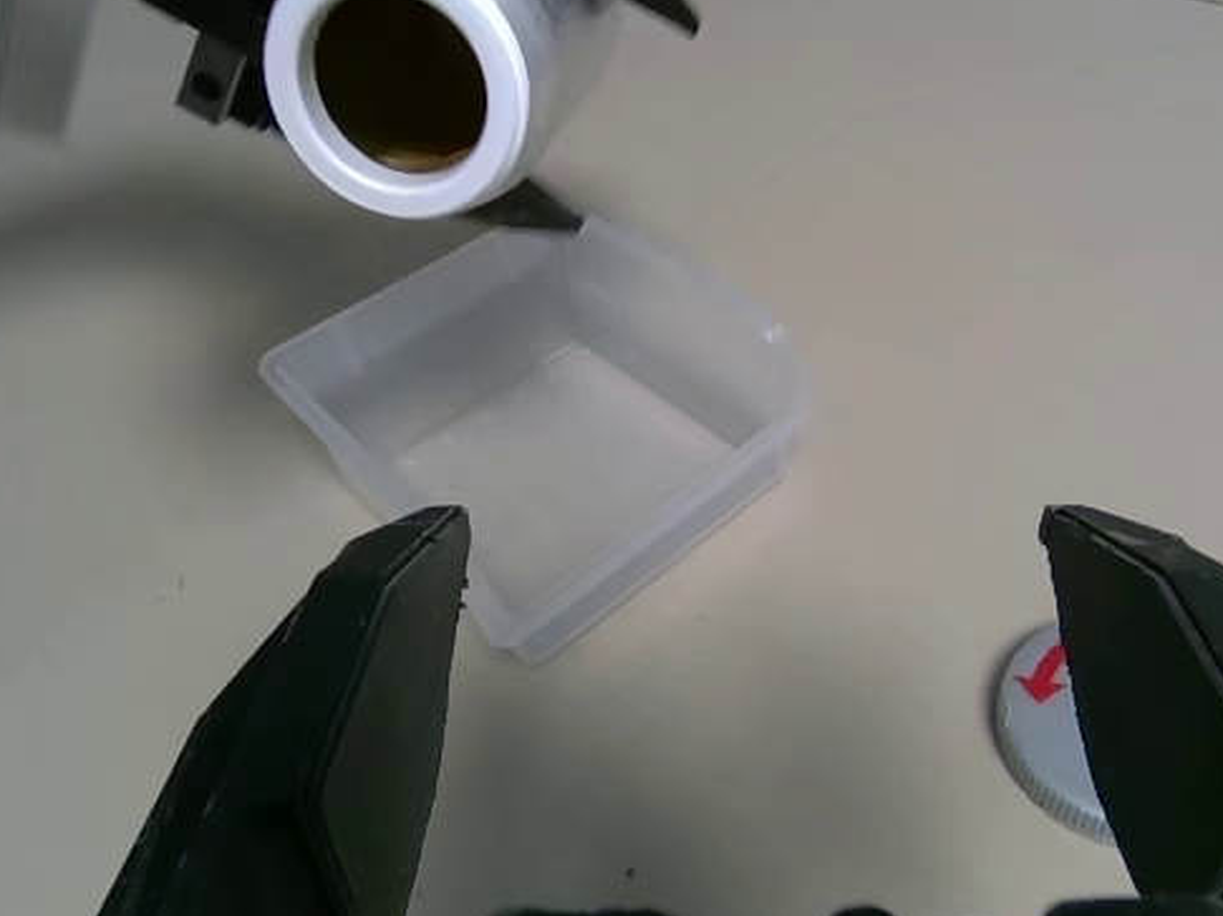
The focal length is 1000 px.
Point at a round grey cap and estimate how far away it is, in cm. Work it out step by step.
Location: (1047, 738)
Opposite edges: (1017, 648), (1064, 826)
Span in pixels = √((1064 − 1017)² + (826 − 648)²) = 184 px
Physical span ≈ 3.7 cm
Distance = focal length × physical span ÷ span in pixels = 1000 × 3.7 ÷ 184 = 20.1 cm
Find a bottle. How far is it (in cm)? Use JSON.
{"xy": [399, 64], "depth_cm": 19.5}
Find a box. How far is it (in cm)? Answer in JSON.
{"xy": [556, 422], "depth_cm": 28.6}
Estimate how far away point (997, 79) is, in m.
0.364
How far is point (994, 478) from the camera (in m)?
0.243
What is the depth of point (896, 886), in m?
0.182
